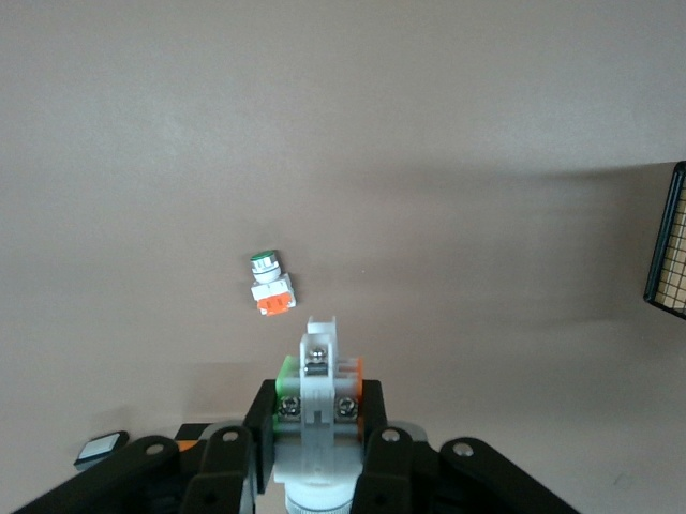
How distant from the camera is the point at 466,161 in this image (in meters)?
0.429

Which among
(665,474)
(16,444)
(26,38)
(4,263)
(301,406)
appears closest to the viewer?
(301,406)

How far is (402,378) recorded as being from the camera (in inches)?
19.26

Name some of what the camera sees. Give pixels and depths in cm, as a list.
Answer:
- red button [317, 378]: 13.8 cm

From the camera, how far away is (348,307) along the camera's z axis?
18.28 inches

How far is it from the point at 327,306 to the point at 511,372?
0.770 ft

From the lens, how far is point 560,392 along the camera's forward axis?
0.502m

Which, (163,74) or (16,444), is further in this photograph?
(16,444)

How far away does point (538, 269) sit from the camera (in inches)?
18.16

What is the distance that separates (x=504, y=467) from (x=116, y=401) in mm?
502

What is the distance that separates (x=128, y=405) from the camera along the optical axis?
48.4 centimetres

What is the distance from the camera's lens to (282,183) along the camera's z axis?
0.427 m

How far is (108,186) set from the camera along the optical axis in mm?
421

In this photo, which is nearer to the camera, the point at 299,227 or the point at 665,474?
the point at 299,227

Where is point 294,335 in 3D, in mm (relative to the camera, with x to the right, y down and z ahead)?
(-59, 84, 470)

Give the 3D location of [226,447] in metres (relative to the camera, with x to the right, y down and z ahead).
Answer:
(-0.033, 0.051, 0.113)

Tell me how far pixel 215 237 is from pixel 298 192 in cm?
10.0

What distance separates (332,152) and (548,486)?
0.503 metres
